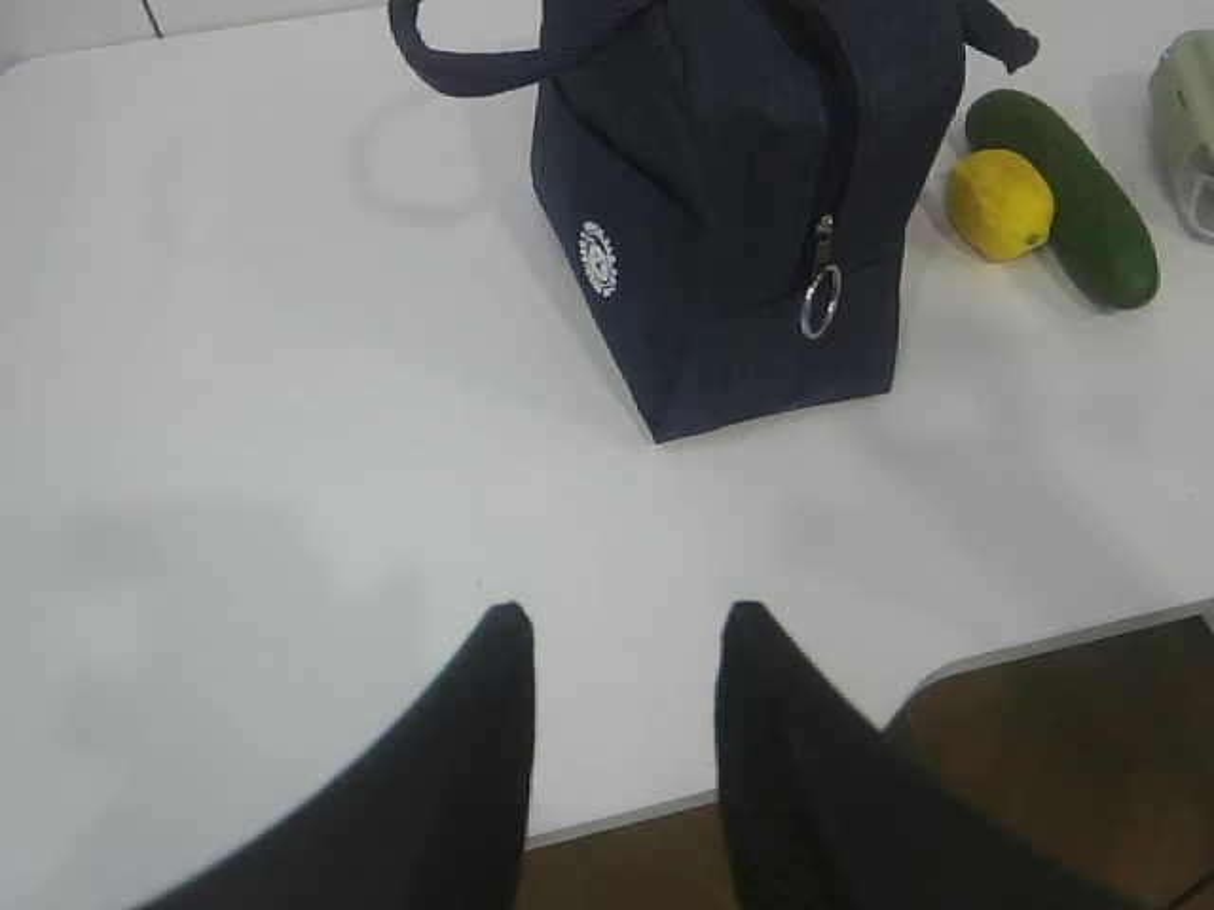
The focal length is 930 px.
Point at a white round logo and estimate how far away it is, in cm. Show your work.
Pixel: (596, 247)
Edge pixels: (587, 220), (609, 297)
Apparent size = sqrt((609 - 587)**2 + (297 - 220)**2) = 80 px
Actual size ~ 3.5 cm
Depth = focal length * actual size / apparent size = 930 * 3.5 / 80 = 40.7 cm
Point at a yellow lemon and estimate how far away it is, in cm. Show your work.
Pixel: (1000, 203)
Edge pixels: (976, 154), (1025, 253)
Apparent size = sqrt((1025 - 976)**2 + (253 - 154)**2) = 110 px
Actual size ~ 5.7 cm
Depth = focal length * actual size / apparent size = 930 * 5.7 / 110 = 48.2 cm
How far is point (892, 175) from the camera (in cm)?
34.0
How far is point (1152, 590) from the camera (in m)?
0.383
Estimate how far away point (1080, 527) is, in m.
0.399
